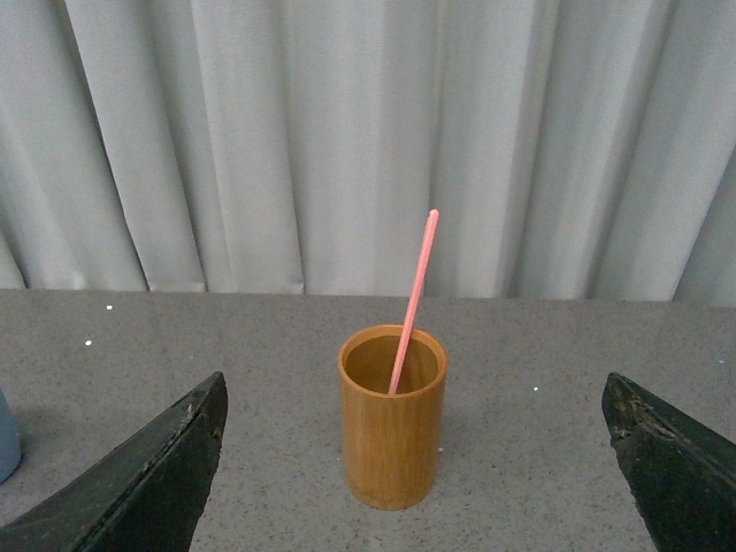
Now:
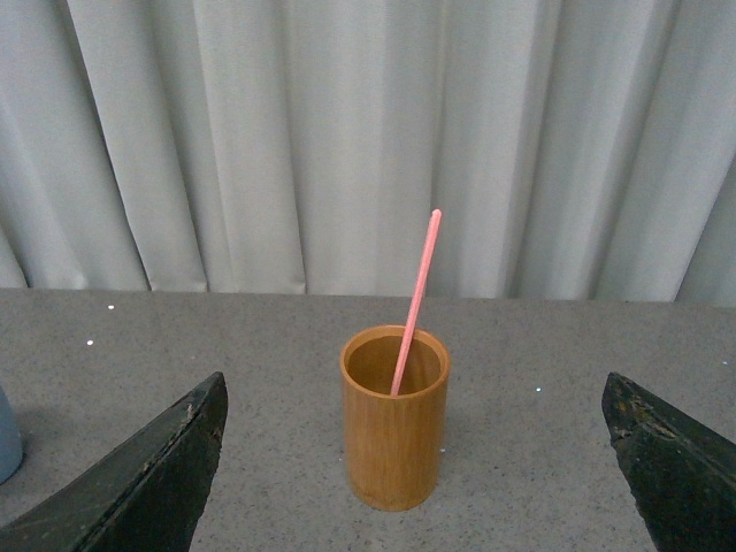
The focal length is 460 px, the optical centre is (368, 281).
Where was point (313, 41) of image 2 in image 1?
[311, 42]
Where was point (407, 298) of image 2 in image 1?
[405, 298]
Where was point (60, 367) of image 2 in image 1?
[58, 367]
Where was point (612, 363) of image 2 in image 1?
[609, 362]
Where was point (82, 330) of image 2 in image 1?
[80, 331]
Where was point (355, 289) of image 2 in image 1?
[354, 289]
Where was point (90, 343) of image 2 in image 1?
[88, 343]
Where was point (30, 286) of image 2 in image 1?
[28, 287]
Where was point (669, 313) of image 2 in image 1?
[666, 312]
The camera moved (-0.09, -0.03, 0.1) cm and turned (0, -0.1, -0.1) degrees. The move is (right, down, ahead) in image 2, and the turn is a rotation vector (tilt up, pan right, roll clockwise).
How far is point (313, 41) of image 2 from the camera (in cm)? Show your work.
Match in image 1: (311, 42)
Lens distortion: small
Corrected for the turn = (311, 42) rotated by (0, 0.1, 0.1) degrees = (312, 42)
Disparity in x = 312 - 313 = -1 px, too small to triangulate
Depth by eye ~ 50.7 cm
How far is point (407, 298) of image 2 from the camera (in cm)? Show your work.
Match in image 1: (405, 298)
Lens distortion: small
Corrected for the turn = (405, 298) rotated by (0, 0.1, 0.1) degrees = (406, 298)
Disparity in x = 406 - 407 = -1 px, too small to triangulate
Depth by eye ~ 64.1 cm
